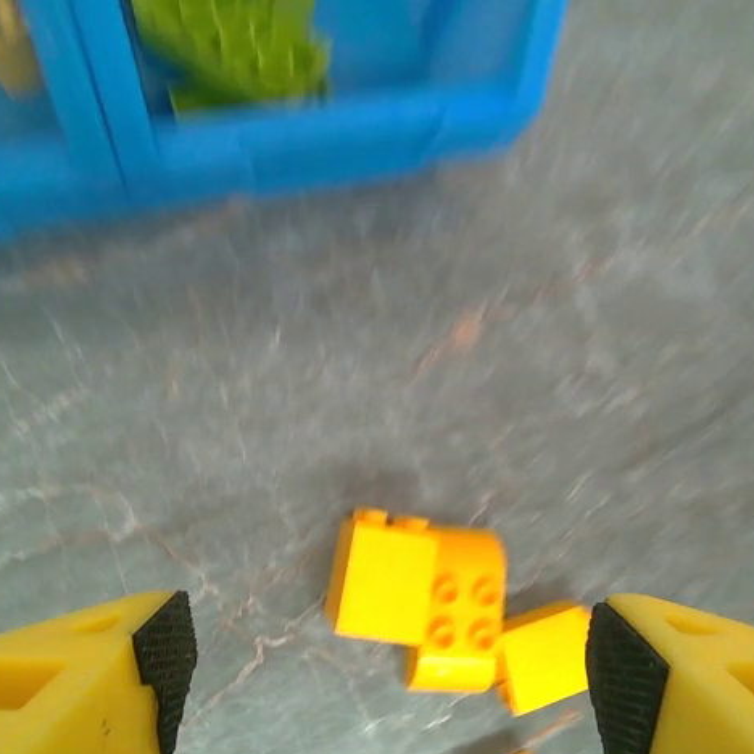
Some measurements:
In the approach direction, what's the distance between the fingertips and the blue bin at x=345, y=136 (mm)?
Answer:
About 170 millimetres.
Which direction, up or down in its own view, must the hand go to point right at the blue bin at x=345, y=136?
Answer:
Up.
What left-right shift would put the TCP in line with the blue bin at x=345, y=136 (mm)?
Answer:
Left: 17 millimetres.
